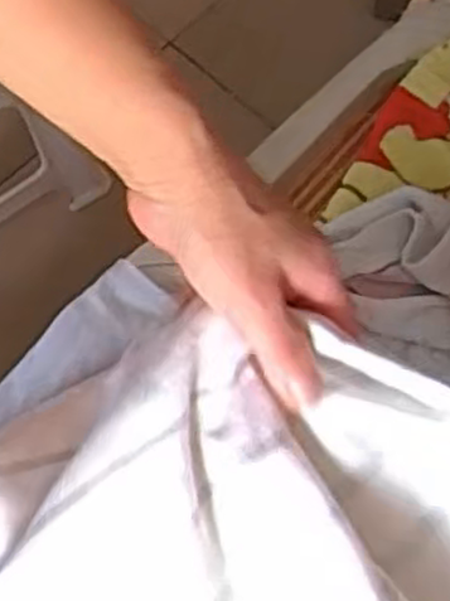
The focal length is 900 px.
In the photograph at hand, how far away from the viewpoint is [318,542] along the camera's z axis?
1.177 feet

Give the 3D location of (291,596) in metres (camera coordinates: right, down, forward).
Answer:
(0.025, 0.111, 0.361)

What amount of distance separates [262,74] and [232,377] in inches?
39.60

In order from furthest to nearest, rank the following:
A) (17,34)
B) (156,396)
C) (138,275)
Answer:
1. (138,275)
2. (156,396)
3. (17,34)

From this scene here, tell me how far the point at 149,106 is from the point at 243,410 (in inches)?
5.03

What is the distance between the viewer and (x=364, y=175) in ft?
1.924

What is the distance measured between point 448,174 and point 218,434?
0.299m

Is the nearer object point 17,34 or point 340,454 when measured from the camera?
point 17,34

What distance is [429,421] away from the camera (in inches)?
14.52

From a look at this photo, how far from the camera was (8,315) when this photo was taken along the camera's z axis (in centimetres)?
115.4

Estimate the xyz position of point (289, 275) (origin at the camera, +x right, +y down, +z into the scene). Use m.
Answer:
(0.025, -0.011, 0.360)

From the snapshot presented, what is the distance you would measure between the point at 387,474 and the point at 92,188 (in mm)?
778

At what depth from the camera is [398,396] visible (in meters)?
0.370

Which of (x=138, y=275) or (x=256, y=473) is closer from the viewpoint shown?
(x=256, y=473)

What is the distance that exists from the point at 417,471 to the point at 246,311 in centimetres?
9.3

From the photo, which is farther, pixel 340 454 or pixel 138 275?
pixel 138 275

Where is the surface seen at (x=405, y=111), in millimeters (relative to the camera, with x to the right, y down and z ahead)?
(122, -128, 603)

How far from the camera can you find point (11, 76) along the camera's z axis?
320mm

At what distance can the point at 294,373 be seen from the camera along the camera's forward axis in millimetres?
364

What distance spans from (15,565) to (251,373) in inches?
4.49

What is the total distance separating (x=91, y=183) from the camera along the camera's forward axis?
1080 mm

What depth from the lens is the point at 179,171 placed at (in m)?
0.334

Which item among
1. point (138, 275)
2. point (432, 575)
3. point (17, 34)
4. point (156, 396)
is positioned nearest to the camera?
point (17, 34)
